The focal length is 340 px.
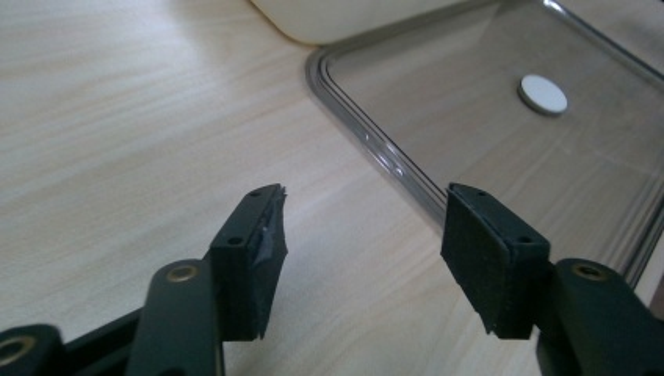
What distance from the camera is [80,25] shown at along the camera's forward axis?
0.572ft

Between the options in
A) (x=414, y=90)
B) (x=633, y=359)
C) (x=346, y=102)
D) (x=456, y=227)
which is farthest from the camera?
(x=414, y=90)

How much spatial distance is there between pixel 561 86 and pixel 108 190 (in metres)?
0.30

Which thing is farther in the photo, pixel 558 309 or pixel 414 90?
pixel 414 90

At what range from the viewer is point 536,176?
0.20 meters

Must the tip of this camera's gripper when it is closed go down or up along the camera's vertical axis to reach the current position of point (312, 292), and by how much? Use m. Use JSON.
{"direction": "down", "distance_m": 0.035}

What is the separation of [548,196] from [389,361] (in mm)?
137

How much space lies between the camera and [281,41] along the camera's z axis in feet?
0.68

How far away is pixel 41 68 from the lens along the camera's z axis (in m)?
0.15

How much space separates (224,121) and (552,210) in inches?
7.19

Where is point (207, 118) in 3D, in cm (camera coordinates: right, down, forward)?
(-5.9, -3.3, 16.4)

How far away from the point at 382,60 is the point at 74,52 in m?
0.17

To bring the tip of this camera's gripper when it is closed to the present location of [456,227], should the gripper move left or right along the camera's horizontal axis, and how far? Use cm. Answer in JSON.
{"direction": "right", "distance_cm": 2.3}

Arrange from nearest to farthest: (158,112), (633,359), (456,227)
(633,359), (456,227), (158,112)

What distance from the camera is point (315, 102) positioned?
18.6 cm

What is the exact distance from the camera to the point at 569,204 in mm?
194

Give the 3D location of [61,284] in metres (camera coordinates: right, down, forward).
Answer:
(-0.091, 0.033, 0.114)

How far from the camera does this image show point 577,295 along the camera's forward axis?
2.29 inches

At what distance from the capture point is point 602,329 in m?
0.05

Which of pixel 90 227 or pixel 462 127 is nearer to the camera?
pixel 90 227

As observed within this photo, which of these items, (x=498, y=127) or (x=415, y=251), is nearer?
(x=415, y=251)

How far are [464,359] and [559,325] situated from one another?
0.271 ft

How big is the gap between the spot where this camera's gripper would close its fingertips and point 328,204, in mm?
45

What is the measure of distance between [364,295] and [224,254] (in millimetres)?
83

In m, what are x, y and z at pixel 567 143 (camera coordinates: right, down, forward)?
(0.158, -0.029, 0.223)

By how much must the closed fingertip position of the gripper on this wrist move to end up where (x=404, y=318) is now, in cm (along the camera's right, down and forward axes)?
(1.9, 4.6, 2.4)

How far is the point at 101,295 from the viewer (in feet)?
0.38
